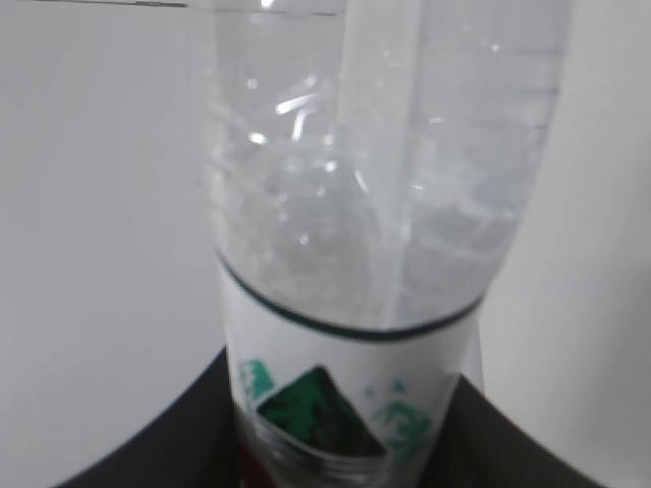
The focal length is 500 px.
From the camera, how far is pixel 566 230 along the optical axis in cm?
25.1

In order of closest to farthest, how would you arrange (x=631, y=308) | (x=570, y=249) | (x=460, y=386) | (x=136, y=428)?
(x=460, y=386) < (x=631, y=308) < (x=570, y=249) < (x=136, y=428)

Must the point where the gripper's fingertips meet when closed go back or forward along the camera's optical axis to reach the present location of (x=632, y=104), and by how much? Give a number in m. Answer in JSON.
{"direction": "forward", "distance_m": 0.089}

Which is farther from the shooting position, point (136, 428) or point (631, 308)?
point (136, 428)

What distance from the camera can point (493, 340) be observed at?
1.067ft

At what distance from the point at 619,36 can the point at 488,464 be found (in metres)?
0.215

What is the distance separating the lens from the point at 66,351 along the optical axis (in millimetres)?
325

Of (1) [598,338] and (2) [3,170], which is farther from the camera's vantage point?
(2) [3,170]

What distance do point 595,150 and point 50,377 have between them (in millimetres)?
340

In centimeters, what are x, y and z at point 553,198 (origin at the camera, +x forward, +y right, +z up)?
(26.3, 11.9, 1.5)

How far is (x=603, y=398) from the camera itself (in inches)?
8.60

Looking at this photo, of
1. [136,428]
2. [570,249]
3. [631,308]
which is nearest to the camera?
[631,308]

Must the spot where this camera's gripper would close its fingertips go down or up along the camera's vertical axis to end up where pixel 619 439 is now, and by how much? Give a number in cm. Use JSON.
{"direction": "down", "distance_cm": 5.5}

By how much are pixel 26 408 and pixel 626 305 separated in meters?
0.345

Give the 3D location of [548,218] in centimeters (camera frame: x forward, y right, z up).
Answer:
(26.8, 11.9, 0.5)

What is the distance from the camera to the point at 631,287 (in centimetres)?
20.5

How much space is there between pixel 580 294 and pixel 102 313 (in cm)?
28.0

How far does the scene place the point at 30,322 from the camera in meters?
0.325

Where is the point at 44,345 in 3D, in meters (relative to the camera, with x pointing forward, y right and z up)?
(0.325, -0.181, -0.076)

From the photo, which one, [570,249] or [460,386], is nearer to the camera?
[460,386]

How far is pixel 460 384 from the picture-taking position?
0.310 feet

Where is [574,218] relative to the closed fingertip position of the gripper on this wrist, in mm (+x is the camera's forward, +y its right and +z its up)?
(125, 119, 36)

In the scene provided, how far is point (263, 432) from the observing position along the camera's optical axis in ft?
0.251

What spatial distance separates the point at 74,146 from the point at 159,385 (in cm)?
16.4

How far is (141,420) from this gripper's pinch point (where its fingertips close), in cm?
25.0

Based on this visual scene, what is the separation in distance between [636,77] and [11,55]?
355mm

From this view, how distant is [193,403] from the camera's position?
0.283 feet
